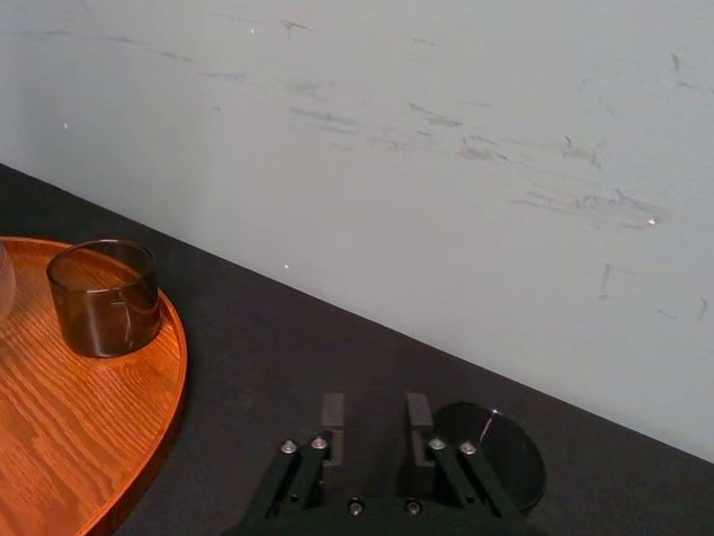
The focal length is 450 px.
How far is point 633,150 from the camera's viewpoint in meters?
0.291

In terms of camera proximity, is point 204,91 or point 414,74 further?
point 204,91

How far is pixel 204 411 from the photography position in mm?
300

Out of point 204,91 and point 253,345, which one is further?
point 204,91

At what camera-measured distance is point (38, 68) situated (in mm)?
480

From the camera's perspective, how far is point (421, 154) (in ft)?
1.146

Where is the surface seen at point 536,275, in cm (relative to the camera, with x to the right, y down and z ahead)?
(14.3, 0.6, 35.1)

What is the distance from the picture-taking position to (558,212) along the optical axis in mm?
325

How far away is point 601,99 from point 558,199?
71 millimetres

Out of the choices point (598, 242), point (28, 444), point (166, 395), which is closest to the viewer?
point (28, 444)

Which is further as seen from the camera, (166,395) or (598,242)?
(598,242)

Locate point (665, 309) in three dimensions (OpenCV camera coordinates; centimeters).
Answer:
(22.7, 3.0, 32.2)

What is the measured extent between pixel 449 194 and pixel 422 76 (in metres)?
0.090

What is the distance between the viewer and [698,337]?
1.050 ft

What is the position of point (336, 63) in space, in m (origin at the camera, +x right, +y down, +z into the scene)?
(-0.016, -0.160, 0.347)

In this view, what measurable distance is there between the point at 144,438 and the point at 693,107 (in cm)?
39.2

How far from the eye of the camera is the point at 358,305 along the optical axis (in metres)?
0.433

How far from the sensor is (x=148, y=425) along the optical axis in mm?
276

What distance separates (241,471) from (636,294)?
0.303 metres

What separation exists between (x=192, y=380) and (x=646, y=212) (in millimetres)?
342

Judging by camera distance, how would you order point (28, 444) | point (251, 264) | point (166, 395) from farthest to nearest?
1. point (251, 264)
2. point (166, 395)
3. point (28, 444)

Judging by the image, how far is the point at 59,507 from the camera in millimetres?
227

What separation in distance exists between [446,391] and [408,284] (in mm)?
99
